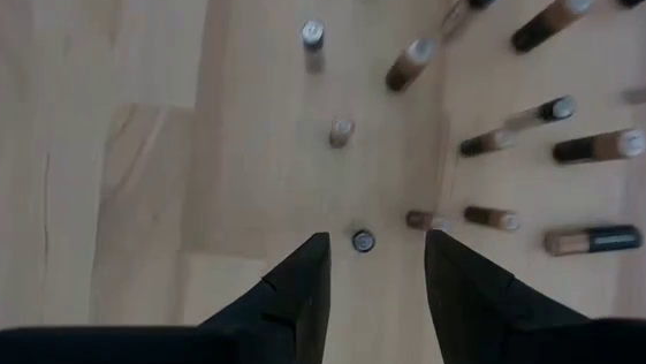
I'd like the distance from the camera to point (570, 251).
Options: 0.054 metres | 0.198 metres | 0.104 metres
0.198 metres
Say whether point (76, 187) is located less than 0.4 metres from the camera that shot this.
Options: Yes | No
Yes
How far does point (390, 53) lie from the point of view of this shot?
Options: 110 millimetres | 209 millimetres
209 millimetres
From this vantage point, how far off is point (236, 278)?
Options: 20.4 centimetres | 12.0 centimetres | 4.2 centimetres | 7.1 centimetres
20.4 centimetres
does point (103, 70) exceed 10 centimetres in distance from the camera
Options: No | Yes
Yes
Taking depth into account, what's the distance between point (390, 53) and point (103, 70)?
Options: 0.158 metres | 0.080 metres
0.158 metres
